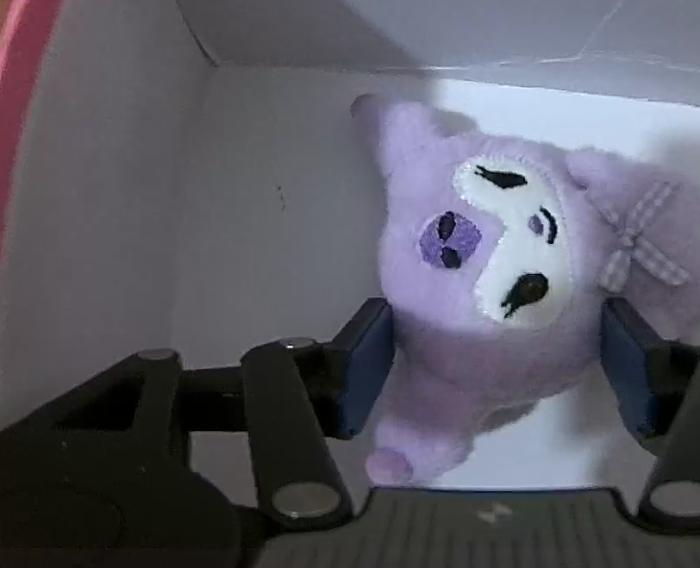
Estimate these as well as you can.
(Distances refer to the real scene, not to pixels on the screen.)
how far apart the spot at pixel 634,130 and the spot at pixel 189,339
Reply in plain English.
A straight line from the spot at pixel 634,130 to the spot at pixel 189,339 would be 15.5 cm long.
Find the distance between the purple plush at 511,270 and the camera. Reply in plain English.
The purple plush at 511,270 is at a depth of 13.5 cm.
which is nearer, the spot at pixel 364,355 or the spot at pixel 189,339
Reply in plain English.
Looking at the spot at pixel 364,355 and the spot at pixel 189,339, the camera sits closer to the spot at pixel 364,355.
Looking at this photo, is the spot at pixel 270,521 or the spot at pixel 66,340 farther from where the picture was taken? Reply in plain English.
From the camera's viewpoint, the farther of the spot at pixel 270,521 and the spot at pixel 66,340 is the spot at pixel 66,340.
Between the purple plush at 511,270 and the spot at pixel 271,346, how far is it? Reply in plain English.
The actual distance between the spot at pixel 271,346 and the purple plush at 511,270 is close to 5.6 cm.
